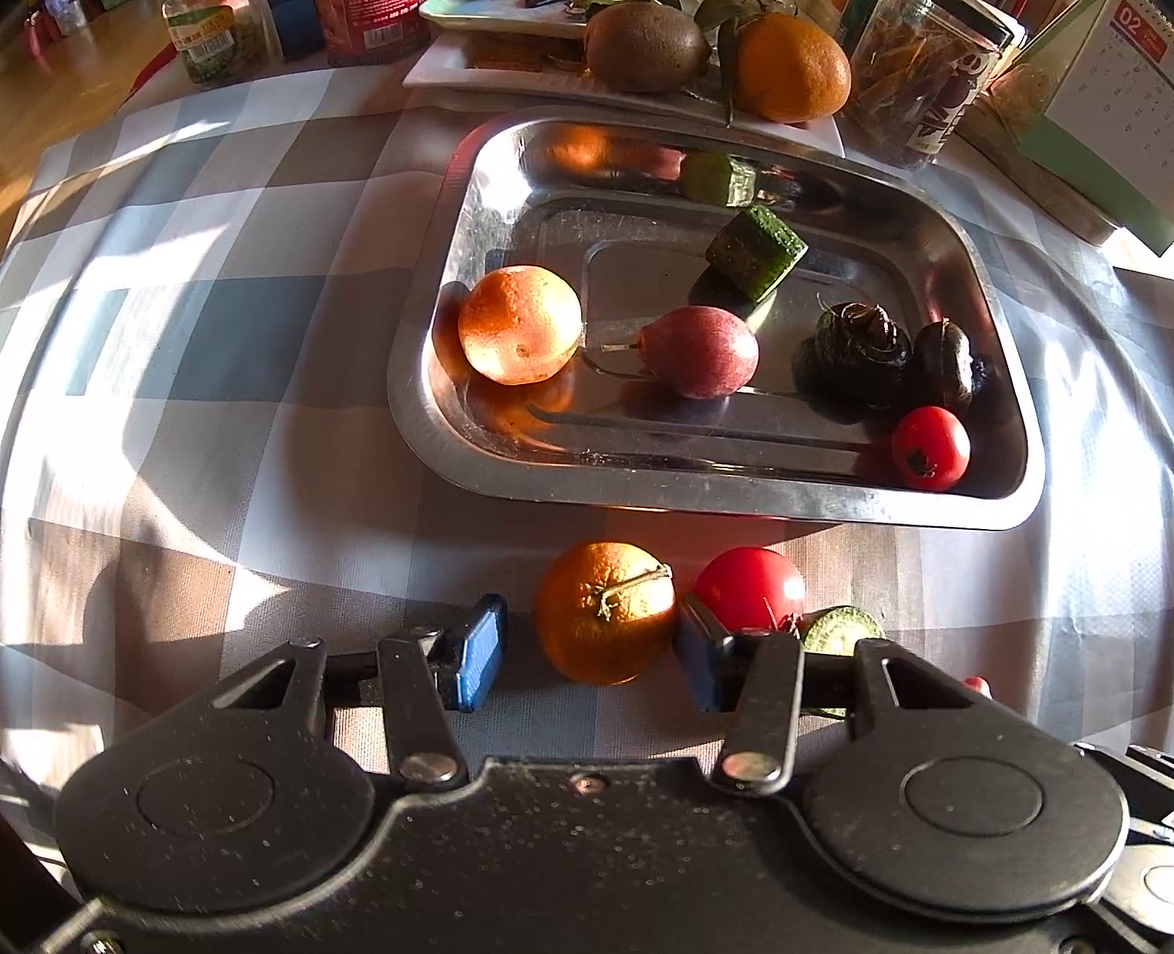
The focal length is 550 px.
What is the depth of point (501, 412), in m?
0.189
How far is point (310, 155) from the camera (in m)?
0.230
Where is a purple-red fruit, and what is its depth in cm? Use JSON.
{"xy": [700, 352], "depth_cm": 17.3}
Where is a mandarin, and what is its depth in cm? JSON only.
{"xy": [517, 323], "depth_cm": 16.4}
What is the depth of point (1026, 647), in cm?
17.4
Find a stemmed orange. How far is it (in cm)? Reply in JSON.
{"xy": [602, 609], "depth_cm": 14.1}
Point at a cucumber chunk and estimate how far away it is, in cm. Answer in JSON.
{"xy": [756, 249], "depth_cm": 19.4}
